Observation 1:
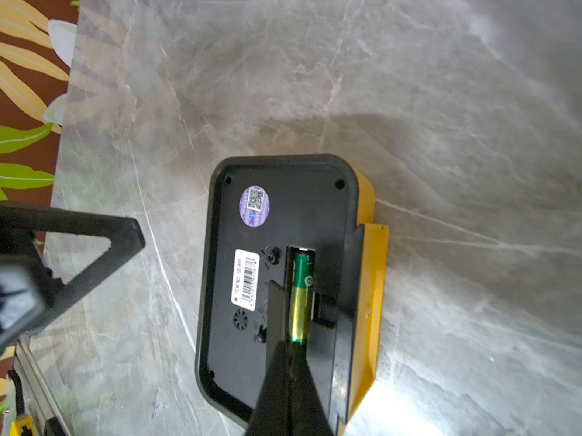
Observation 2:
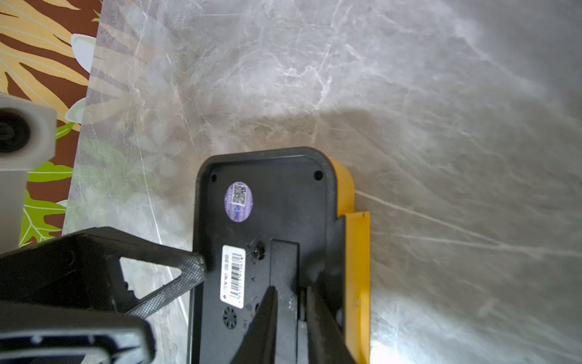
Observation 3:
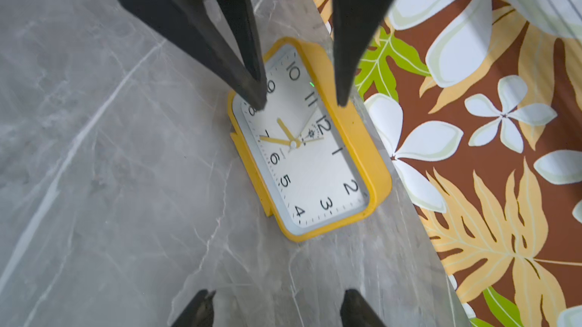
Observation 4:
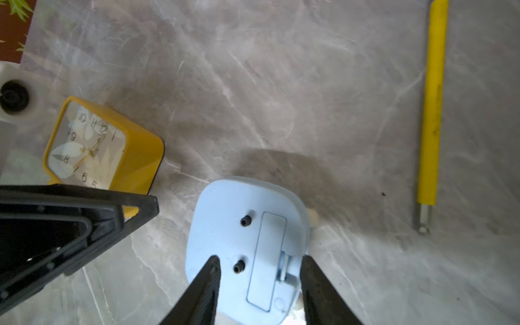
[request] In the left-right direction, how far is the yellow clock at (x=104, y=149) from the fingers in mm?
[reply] 182 left
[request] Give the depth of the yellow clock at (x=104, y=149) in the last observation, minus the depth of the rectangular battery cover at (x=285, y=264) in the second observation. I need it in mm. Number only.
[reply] 111
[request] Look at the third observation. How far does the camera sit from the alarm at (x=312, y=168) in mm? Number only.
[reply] 199
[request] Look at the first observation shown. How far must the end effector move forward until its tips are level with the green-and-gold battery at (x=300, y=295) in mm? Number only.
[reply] 34
